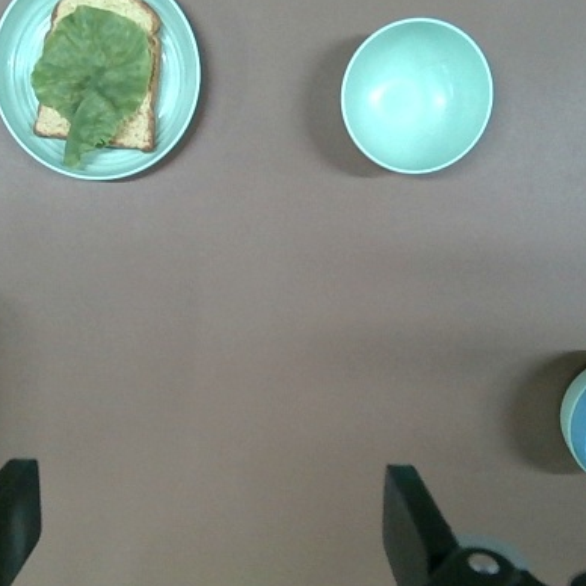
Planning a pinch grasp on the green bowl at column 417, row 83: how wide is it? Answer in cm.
13.4cm

